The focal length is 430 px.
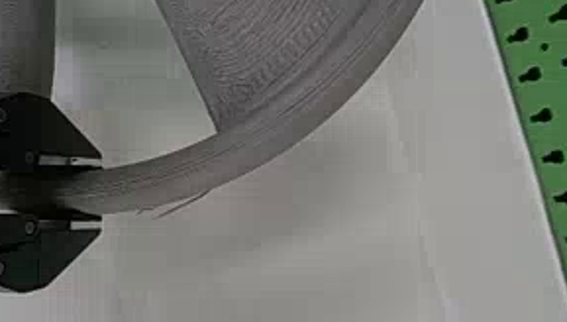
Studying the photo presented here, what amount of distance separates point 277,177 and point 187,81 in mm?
105

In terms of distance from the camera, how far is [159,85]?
0.323m

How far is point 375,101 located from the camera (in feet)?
1.383

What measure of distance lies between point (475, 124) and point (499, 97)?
65mm

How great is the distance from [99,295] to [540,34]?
52.4cm

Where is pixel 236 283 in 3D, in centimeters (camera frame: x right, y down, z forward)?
(-3.6, 9.3, 31.5)

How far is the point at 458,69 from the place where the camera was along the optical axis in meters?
0.494

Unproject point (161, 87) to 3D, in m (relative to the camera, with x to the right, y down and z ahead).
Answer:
(-0.093, -0.055, 0.323)

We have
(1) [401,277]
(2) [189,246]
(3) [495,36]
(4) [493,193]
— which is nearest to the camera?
(2) [189,246]

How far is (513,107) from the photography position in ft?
1.738

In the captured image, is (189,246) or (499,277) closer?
(189,246)

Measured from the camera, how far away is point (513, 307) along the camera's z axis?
45.9cm

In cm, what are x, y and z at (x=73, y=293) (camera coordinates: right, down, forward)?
(-13.6, 8.6, 26.4)

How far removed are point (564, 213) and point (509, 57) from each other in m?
0.197

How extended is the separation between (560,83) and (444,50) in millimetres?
134

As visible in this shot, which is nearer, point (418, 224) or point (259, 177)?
point (259, 177)

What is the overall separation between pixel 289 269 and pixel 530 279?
31.8cm

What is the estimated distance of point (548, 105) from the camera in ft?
1.639

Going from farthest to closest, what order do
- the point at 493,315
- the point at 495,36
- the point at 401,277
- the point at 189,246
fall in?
1. the point at 495,36
2. the point at 493,315
3. the point at 401,277
4. the point at 189,246

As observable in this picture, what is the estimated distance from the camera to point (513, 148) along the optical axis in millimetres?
514

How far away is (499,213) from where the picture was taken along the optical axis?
18.77 inches

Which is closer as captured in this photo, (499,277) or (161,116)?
(161,116)

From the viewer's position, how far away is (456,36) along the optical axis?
50.5 centimetres
